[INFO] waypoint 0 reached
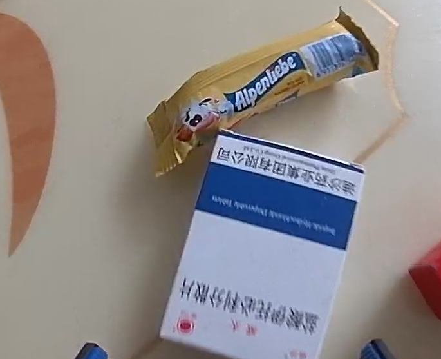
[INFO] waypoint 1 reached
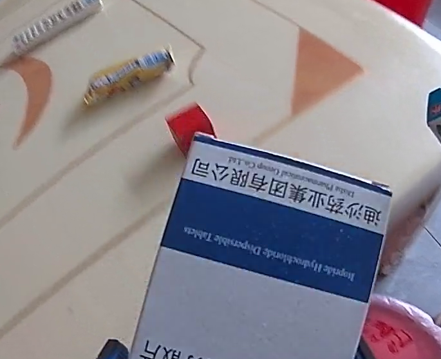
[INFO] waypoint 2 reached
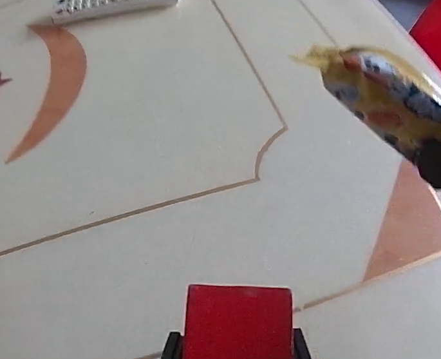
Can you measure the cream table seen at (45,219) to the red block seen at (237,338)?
220 mm

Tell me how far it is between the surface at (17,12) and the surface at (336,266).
459 mm

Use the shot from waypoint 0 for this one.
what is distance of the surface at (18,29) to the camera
217 mm

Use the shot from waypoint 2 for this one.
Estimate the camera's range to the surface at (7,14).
418 mm

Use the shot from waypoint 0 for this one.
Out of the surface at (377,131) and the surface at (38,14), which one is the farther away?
the surface at (38,14)

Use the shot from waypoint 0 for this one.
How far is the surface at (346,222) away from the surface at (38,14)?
216 mm

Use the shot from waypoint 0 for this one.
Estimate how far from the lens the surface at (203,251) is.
147 mm

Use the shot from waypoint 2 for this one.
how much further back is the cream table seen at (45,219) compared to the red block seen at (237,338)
174 mm

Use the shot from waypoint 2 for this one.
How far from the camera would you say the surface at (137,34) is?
387 mm

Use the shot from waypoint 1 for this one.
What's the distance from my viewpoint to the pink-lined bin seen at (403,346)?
451 mm

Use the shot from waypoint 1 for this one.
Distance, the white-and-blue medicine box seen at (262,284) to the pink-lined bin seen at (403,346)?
460 mm

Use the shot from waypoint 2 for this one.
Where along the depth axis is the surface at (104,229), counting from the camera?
269 mm

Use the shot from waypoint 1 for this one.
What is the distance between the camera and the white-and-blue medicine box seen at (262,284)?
101 mm

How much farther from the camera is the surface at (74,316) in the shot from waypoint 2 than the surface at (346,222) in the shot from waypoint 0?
90 mm

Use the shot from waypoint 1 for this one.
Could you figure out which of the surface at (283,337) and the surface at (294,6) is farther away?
the surface at (294,6)

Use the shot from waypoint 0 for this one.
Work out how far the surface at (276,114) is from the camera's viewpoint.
181 mm

